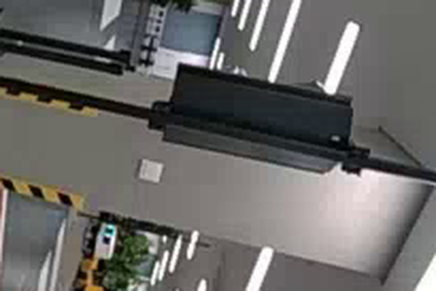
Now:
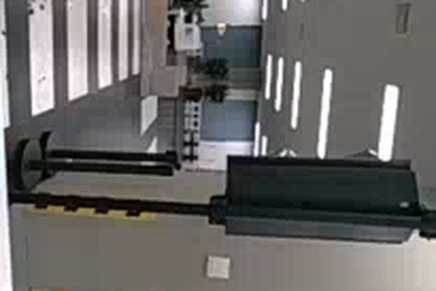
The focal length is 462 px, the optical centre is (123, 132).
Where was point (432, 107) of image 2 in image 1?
[385, 51]
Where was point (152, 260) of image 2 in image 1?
[88, 155]
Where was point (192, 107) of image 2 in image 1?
[157, 11]
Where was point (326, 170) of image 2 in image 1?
[272, 95]
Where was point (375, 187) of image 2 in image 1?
[313, 118]
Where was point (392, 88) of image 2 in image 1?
[353, 25]
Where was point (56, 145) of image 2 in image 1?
[6, 25]
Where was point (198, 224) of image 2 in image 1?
[138, 127]
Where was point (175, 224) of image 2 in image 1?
[116, 123]
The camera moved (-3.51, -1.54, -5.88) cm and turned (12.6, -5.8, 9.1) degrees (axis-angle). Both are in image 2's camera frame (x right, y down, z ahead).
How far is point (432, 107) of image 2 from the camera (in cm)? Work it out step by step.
In image 1: (385, 51)
Lens distortion: small
Without the rotation = (385, 51) rotated by (-12.6, 5.8, -9.1) degrees = (434, 106)
Disparity in x = 434 - 432 = 2 px, too small to triangulate
Estimated depth ~ 341.4 cm
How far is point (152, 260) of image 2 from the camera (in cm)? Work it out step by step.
In image 1: (88, 155)
Lens distortion: small
Without the rotation = (88, 155) rotated by (-12.6, 5.8, -9.1) degrees = (147, 261)
Disparity in x = 147 - 152 = -5 px, too small to triangulate
Estimated depth ~ 272.1 cm
